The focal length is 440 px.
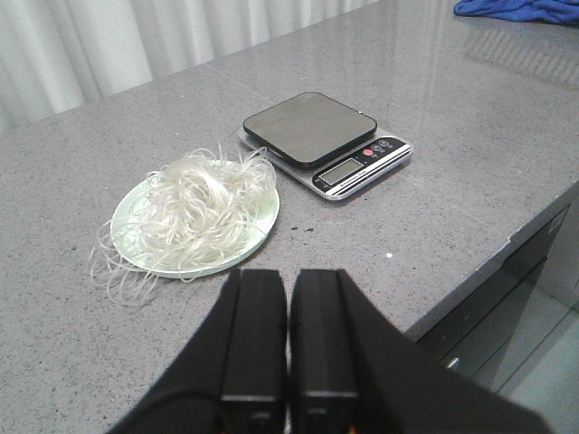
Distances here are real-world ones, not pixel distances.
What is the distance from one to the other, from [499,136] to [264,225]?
0.349 meters

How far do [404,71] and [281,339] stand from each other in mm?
749

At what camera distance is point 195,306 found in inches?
16.33

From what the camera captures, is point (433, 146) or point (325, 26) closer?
point (433, 146)

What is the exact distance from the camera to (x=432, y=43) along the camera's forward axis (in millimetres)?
853

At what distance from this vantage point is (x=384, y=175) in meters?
0.546

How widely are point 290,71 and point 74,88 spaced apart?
367mm

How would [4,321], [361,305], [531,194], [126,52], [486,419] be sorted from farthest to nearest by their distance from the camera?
[126,52] → [531,194] → [4,321] → [361,305] → [486,419]

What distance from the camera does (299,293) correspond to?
10.6 cm

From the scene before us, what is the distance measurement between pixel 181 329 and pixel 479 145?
1.421 feet

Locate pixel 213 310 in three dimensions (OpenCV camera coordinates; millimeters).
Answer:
(-17, 24, 95)

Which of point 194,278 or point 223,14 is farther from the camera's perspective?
point 223,14

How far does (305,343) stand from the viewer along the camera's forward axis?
8.7cm

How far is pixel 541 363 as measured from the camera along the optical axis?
123.8 centimetres

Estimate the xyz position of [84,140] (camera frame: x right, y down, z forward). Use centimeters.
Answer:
(-30.5, -8.4, 66.3)

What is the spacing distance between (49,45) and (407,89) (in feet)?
1.848

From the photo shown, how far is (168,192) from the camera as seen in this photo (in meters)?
0.440

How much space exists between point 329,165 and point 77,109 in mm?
464

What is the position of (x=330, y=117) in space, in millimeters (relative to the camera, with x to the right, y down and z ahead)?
(54, -106, 593)

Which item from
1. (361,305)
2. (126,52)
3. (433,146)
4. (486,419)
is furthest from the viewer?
(126,52)

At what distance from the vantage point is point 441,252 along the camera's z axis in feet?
1.457

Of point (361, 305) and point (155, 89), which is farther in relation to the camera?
point (155, 89)

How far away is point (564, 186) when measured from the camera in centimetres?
50.9
